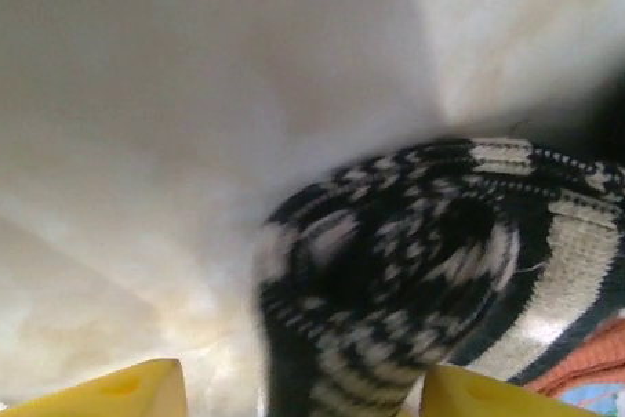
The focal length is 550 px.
### The fabric at (x=616, y=354) sideways from the fingers: how far? Tell me briefly.
Maybe 12.8 cm to the right.

### From this vantage point, how far off is the fabric at (x=616, y=354)? Tell me briefly.
Roughly 22.0 cm.

